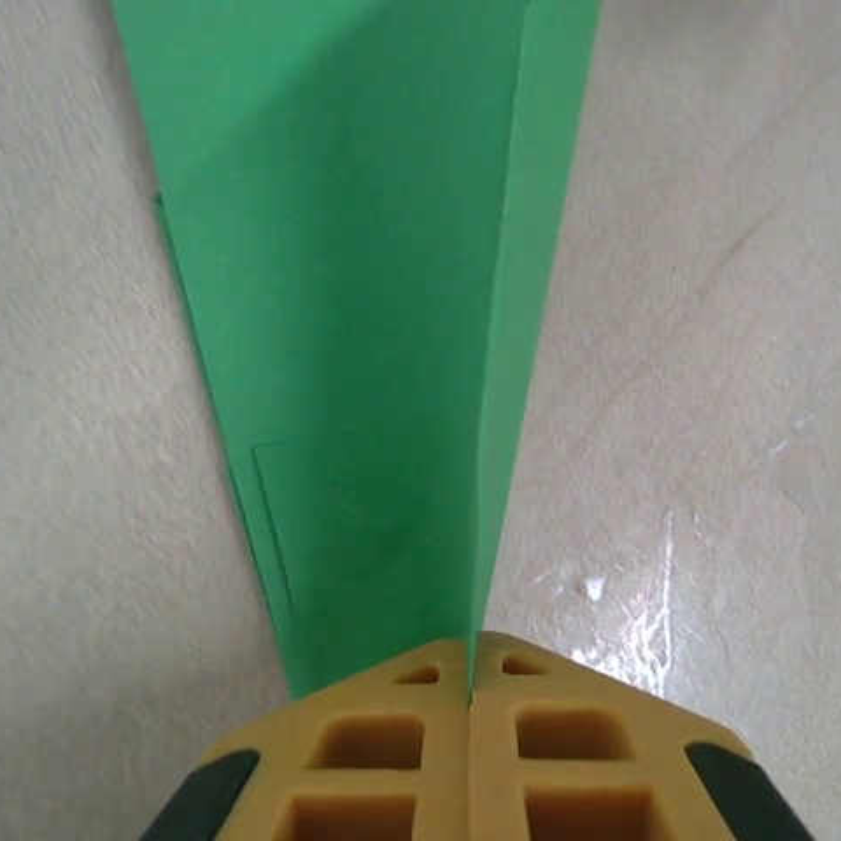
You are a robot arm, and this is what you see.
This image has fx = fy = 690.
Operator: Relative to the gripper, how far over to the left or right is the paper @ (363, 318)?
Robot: Left by 0.6 in.
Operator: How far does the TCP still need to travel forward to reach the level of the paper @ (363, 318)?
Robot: 1.3 in.
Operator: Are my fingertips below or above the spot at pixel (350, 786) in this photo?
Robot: Above.
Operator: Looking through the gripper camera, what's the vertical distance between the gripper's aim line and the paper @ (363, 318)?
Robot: Up by 1.5 in.
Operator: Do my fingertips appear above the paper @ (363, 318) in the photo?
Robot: No.
